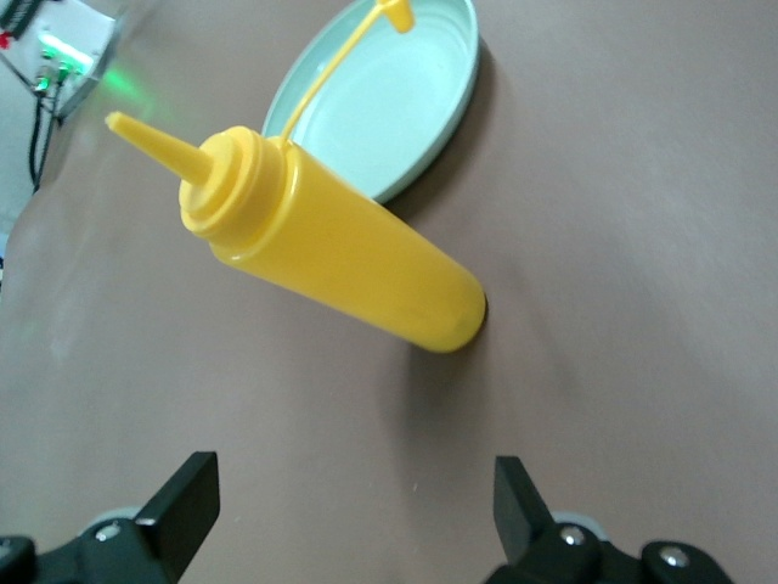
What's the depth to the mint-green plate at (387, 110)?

340 millimetres

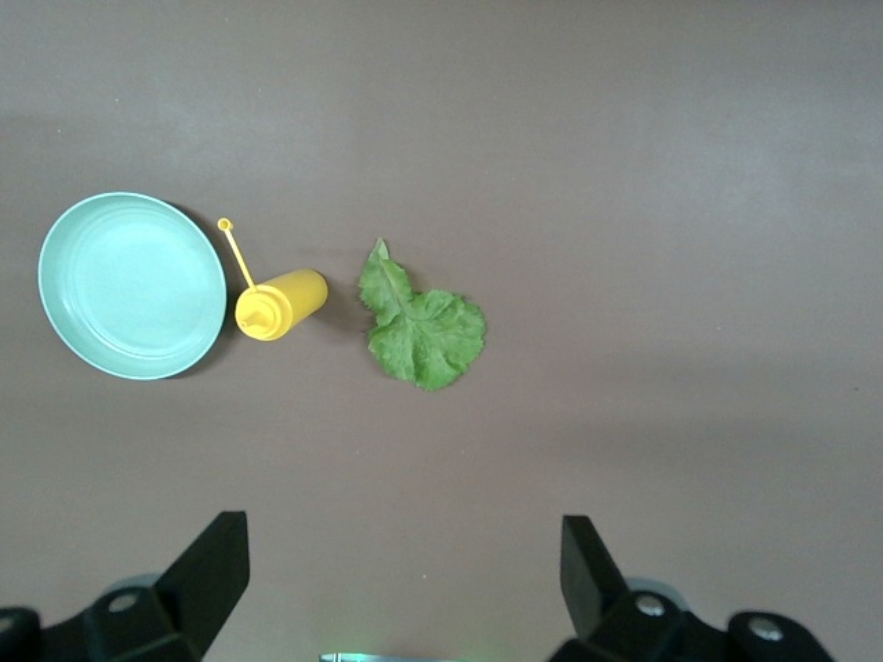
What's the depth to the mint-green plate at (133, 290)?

577 millimetres

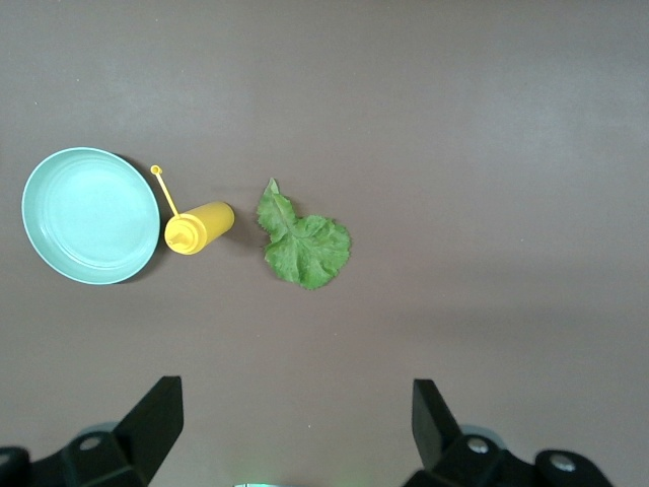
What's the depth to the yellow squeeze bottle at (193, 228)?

433 millimetres

